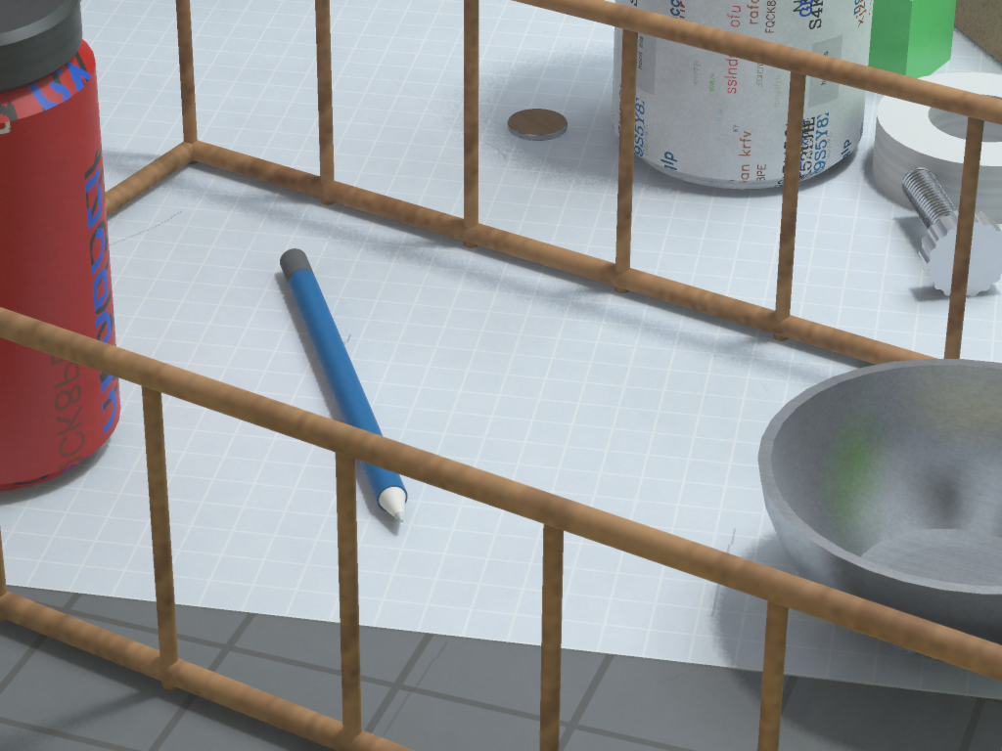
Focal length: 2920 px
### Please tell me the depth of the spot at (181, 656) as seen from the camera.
67.5 cm

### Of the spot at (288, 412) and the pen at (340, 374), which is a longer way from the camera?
the pen at (340, 374)

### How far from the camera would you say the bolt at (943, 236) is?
80.6 cm

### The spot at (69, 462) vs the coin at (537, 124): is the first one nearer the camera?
yes

